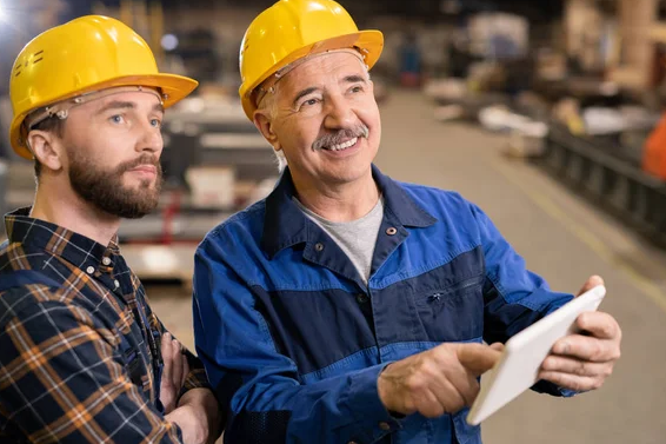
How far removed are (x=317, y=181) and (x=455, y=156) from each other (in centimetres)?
1116

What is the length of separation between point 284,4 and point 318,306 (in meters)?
0.92

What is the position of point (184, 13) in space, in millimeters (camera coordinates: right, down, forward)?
(-5478, -7664, 26595)

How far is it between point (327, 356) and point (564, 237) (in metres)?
7.09

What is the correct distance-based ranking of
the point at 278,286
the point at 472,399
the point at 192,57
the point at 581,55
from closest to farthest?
the point at 472,399, the point at 278,286, the point at 581,55, the point at 192,57

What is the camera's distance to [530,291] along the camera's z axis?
2.17 m

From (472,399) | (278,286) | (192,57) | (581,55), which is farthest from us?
(192,57)

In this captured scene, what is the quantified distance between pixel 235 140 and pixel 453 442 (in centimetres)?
760

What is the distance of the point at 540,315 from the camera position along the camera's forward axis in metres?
2.13

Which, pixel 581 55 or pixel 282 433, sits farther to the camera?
pixel 581 55

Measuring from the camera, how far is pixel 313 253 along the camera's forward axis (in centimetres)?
202

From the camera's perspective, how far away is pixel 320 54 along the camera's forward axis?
83.8 inches

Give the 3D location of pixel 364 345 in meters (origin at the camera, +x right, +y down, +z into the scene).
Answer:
(0.08, 0.34, 1.97)

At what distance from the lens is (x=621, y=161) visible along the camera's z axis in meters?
9.17

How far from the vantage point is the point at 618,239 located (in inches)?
333

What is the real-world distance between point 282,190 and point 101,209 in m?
0.55

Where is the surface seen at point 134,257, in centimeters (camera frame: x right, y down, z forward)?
(-182, 32, 663)

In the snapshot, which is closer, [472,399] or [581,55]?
[472,399]

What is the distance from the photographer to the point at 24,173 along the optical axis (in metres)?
8.40

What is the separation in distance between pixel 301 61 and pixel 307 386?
0.93 metres

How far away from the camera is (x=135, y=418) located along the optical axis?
1585 mm

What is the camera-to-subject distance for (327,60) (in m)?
2.13

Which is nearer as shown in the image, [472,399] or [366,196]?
[472,399]
